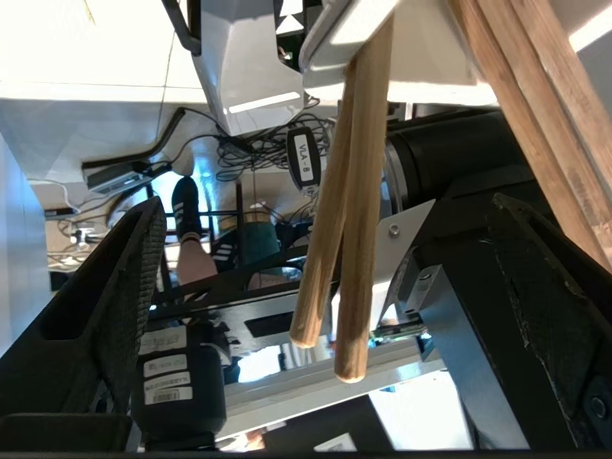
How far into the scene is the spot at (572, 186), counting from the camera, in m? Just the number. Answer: 0.123
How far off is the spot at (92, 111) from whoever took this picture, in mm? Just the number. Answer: 1030
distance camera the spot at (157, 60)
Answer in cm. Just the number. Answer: 90.4
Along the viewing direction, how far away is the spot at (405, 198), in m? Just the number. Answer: 0.421
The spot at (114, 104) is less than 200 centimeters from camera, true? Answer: yes
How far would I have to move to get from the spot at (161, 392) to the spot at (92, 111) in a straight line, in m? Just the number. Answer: 0.911
